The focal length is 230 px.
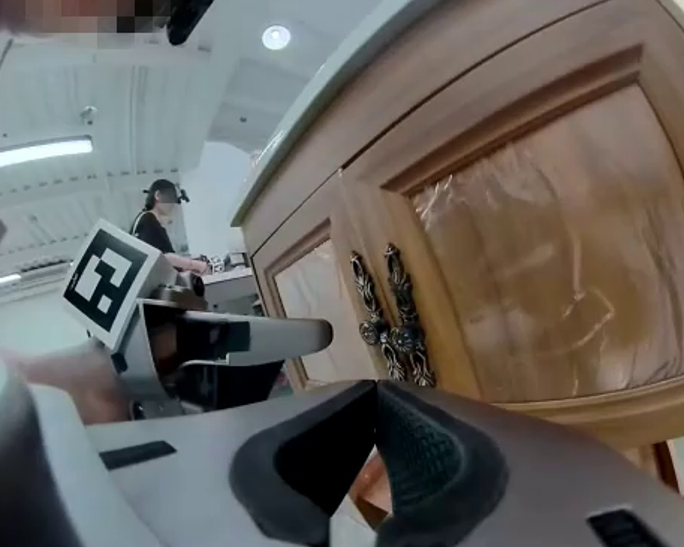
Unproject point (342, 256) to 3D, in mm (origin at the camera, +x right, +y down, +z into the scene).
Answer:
(0, -18, 231)

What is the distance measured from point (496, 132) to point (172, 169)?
159.77 inches

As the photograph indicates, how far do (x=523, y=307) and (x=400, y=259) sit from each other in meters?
0.096

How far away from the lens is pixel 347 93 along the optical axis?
181 mm

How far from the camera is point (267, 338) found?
14.9 centimetres

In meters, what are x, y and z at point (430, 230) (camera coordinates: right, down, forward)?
(0.065, -0.032, 0.158)

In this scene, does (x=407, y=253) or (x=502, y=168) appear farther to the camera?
(x=407, y=253)

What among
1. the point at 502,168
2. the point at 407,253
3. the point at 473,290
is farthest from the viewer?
the point at 407,253

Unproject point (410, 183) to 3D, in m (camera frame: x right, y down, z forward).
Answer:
(0.051, -0.069, 0.159)

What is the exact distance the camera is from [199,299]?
0.594ft

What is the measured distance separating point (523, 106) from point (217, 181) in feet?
13.540

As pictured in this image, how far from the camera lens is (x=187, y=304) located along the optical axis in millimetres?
153

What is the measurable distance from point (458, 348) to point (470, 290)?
1.90 inches

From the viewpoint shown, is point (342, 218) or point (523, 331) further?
point (342, 218)

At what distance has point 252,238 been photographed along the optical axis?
0.392m

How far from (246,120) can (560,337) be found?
7417mm

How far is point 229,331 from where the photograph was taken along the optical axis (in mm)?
141

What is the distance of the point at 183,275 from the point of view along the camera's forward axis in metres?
0.174

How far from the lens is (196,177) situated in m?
2.978

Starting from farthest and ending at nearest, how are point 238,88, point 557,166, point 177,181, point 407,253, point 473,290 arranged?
1. point 238,88
2. point 177,181
3. point 407,253
4. point 473,290
5. point 557,166

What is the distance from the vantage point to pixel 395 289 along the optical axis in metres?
0.172

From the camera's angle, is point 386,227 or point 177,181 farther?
point 177,181

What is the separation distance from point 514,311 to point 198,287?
0.247 m
